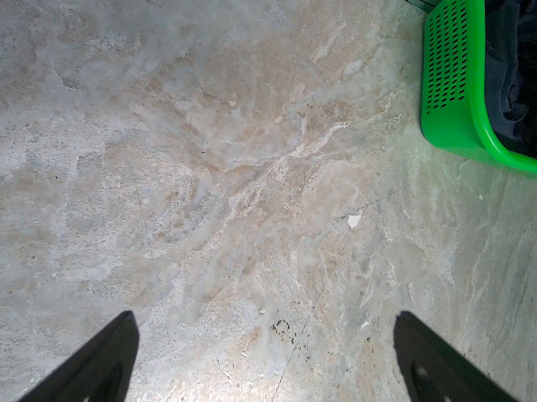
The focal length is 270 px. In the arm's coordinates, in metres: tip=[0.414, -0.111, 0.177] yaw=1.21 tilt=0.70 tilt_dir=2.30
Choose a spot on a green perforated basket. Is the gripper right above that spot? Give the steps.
Green perforated basket: at (458, 129)
Where the gripper would land: (196, 254)
Gap right in the image ≈ 0.282 m
Gap up in the image ≈ 0.122 m
Image right, in the arm's axes = (cos(yaw), sin(yaw)) = (cos(1.21), sin(1.21)) = (0.353, 0.936)
Image up, in the arm's axes = (-sin(yaw), cos(yaw)) = (-0.936, 0.353)
Move = gap right × image right + gap up × image up = 0.282 × (0.353, 0.936) + 0.122 × (-0.936, 0.353) = (-0.015, 0.307) m
New position = tip + move = (0.414, -0.111) + (-0.015, 0.307) = (0.399, 0.196) m
Length of the move = √((-0.015)² + 0.307²) = 0.307 m
Lined up (within 0.02 m)? 0.307 ≥ 0.02, so no
